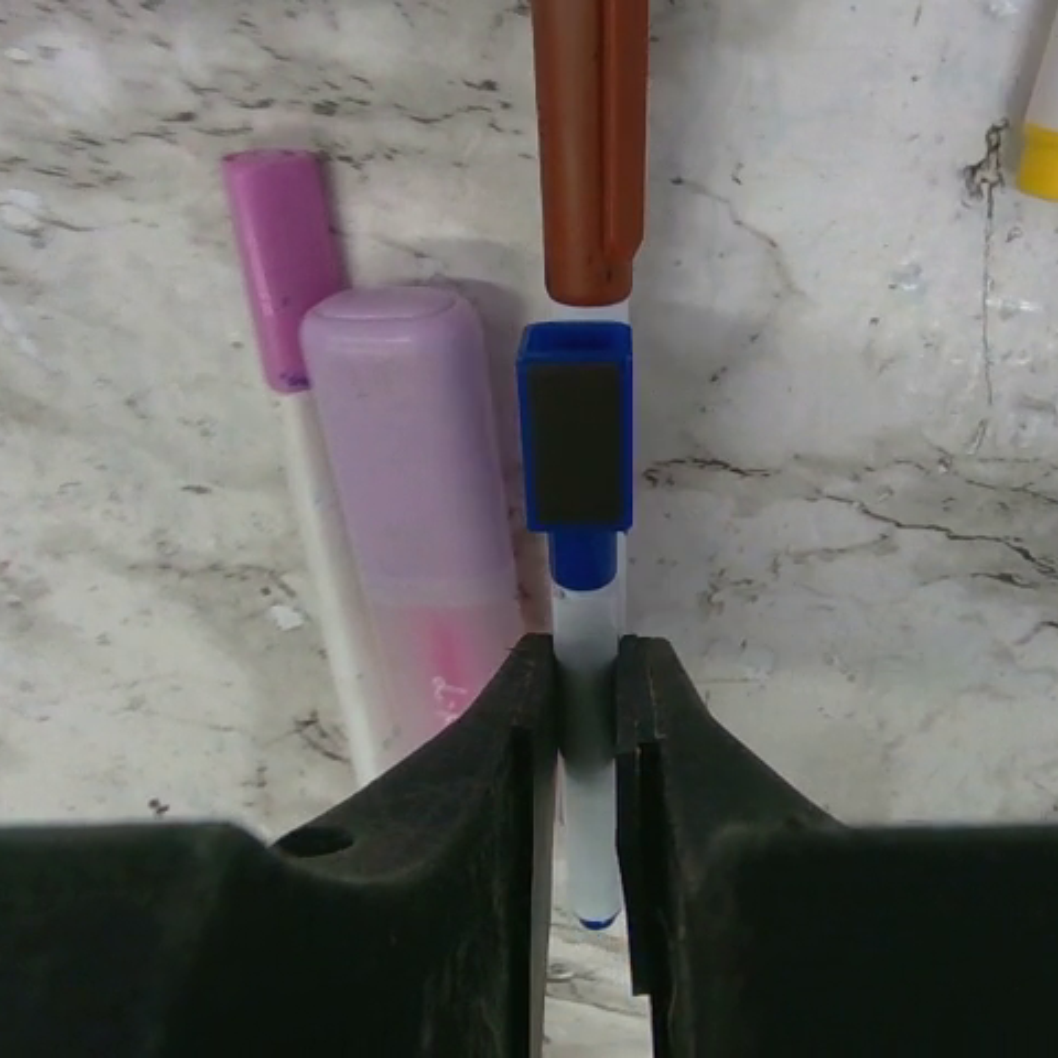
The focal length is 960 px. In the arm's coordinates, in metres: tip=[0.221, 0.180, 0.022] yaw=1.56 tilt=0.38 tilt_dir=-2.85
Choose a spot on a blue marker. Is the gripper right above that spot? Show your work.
Blue marker: pixel (587, 629)
Going straight down, the gripper lands at: (607, 607)
Gap right in the picture ~ 0.001 m
Gap up in the picture ~ 0.014 m (measured in the arm's xy plane; from this camera angle, the point appears below the landing spot)
Picture right, in the arm's axes = (cos(yaw), sin(yaw)) = (cos(1.56), sin(1.56)) = (0.011, 1.000)
Picture up, in the arm's axes = (-sin(yaw), cos(yaw)) = (-1.000, 0.011)
Move = gap right * picture right + gap up * picture up = 0.001 * (0.011, 1.000) + 0.014 * (-1.000, 0.011) = (-0.014, 0.001) m
Goal = tip + move = (0.221, 0.180) + (-0.014, 0.001) = (0.207, 0.181) m
Distance to move = sqrt((-0.014)**2 + 0.001**2) = 0.014 m
Lined up (within 0.02 m)? 0.014 < 0.02, so yes
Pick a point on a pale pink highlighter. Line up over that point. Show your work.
Pale pink highlighter: pixel (402, 441)
Going straight down, the gripper lands at: (607, 607)
Gap right in the picture ~ -0.024 m
Gap up in the picture ~ 0.037 m
Picture right, in the arm's axes = (cos(yaw), sin(yaw)) = (cos(1.56), sin(1.56)) = (0.011, 1.000)
Picture up, in the arm's axes = (-sin(yaw), cos(yaw)) = (-1.000, 0.011)
Move = gap right * picture right + gap up * picture up = -0.024 * (0.011, 1.000) + 0.037 * (-1.000, 0.011) = (-0.037, -0.024) m
Goal = tip + move = (0.221, 0.180) + (-0.037, -0.024) = (0.184, 0.156) m
Distance to move = sqrt((-0.037)**2 + (-0.024)**2) = 0.044 m
Lined up before moving (within 0.02 m)? 0.044 >= 0.02, so no
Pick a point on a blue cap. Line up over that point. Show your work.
Blue cap: pixel (576, 430)
Going straight down, the gripper lands at: (607, 607)
Gap right in the picture ~ 0.002 m
Gap up in the picture ~ 0.045 m
Picture right, in the arm's axes = (cos(yaw), sin(yaw)) = (cos(1.56), sin(1.56)) = (0.011, 1.000)
Picture up, in the arm's axes = (-sin(yaw), cos(yaw)) = (-1.000, 0.011)
Move = gap right * picture right + gap up * picture up = 0.002 * (0.011, 1.000) + 0.045 * (-1.000, 0.011) = (-0.045, 0.002) m
Goal = tip + move = (0.221, 0.180) + (-0.045, 0.002) = (0.176, 0.182) m
Distance to move = sqrt((-0.045)**2 + 0.002**2) = 0.045 m
Lined up before moving (within 0.02 m)? 0.045 >= 0.02, so no
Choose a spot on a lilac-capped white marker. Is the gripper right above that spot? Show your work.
Lilac-capped white marker: pixel (283, 245)
Going straight down, the gripper lands at: (607, 607)
Gap right in the picture ~ -0.041 m
Gap up in the picture ~ 0.061 m
Picture right, in the arm's axes = (cos(yaw), sin(yaw)) = (cos(1.56), sin(1.56)) = (0.011, 1.000)
Picture up, in the arm's axes = (-sin(yaw), cos(yaw)) = (-1.000, 0.011)
Move = gap right * picture right + gap up * picture up = -0.041 * (0.011, 1.000) + 0.061 * (-1.000, 0.011) = (-0.061, -0.040) m
Goal = tip + move = (0.221, 0.180) + (-0.061, -0.040) = (0.160, 0.140) m
Distance to move = sqrt((-0.061)**2 + (-0.040)**2) = 0.073 m
Lined up (within 0.02 m)? 0.073 >= 0.02, so no
